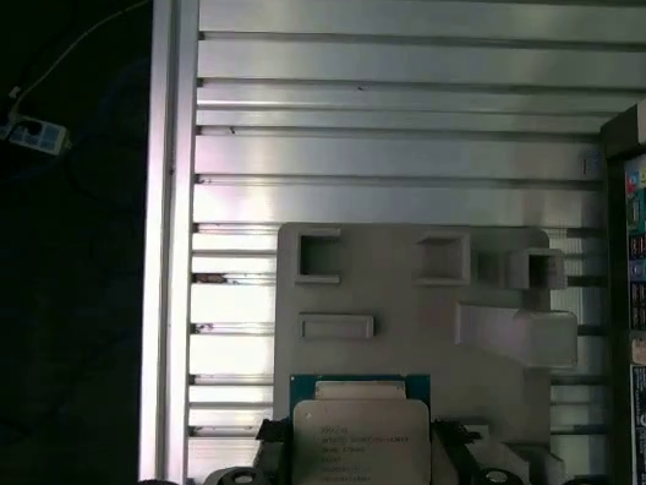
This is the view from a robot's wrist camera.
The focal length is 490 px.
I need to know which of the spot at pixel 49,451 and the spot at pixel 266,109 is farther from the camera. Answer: The spot at pixel 49,451.
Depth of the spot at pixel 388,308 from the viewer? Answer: ~0.377 m.
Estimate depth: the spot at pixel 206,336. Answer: ~0.381 m.
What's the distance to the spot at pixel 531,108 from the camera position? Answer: ~0.400 m.
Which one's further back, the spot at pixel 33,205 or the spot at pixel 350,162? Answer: The spot at pixel 33,205.
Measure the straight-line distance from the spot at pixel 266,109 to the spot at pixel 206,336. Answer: ~0.189 m.
